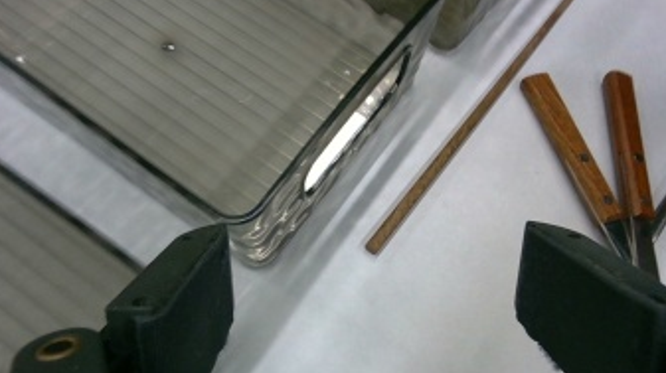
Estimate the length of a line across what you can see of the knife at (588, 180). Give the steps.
Physical size ≈ 11.7 cm
Opposite edges: (531, 75), (630, 257)
Size in pixels = √((630 − 531)² + (257 − 75)²) = 207 px
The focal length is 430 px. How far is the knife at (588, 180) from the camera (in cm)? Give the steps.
Depth = focal length × physical size ÷ size in pixels = 430 × 11.7 ÷ 207 = 24.3 cm
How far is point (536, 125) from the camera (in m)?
0.256
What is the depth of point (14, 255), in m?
0.205
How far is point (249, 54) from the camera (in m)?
0.257
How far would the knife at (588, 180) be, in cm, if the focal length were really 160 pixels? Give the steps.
Depth = focal length × physical size ÷ size in pixels = 160 × 11.7 ÷ 207 = 9.0 cm
